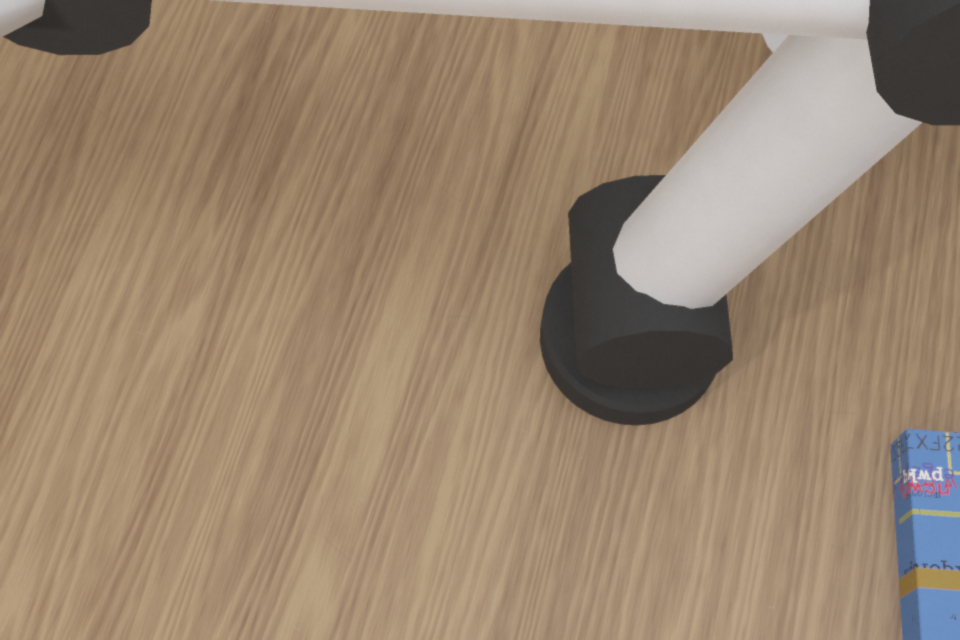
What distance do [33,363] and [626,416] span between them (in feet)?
1.380

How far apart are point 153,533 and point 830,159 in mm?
509

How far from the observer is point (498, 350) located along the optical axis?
92.6 centimetres

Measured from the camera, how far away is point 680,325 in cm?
77.8

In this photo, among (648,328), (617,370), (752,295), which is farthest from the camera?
(752,295)

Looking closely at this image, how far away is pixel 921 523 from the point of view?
84.4 cm

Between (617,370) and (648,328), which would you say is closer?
(648,328)

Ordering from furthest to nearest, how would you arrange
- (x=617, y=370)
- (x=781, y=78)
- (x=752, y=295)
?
1. (x=752, y=295)
2. (x=617, y=370)
3. (x=781, y=78)

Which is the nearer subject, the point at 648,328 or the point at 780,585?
the point at 648,328

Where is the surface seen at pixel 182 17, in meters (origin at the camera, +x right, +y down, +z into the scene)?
(-0.240, -0.244, 1.037)

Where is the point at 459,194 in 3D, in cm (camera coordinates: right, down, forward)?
(-1.6, -9.5, 97.7)

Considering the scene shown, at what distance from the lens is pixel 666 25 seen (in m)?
0.591

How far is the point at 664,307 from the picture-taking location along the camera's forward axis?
78.3cm

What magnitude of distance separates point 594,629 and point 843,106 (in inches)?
15.92

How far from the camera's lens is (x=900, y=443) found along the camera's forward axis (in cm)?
88.1

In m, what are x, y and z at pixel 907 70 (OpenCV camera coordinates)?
(0.176, -0.103, 0.531)

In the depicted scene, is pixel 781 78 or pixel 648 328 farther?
pixel 648 328

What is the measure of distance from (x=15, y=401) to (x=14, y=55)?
0.294 m

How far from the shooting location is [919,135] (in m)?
1.007

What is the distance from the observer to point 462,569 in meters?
0.862

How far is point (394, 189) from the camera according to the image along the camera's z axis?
97.8cm

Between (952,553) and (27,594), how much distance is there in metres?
0.607

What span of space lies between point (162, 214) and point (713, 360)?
0.426 m
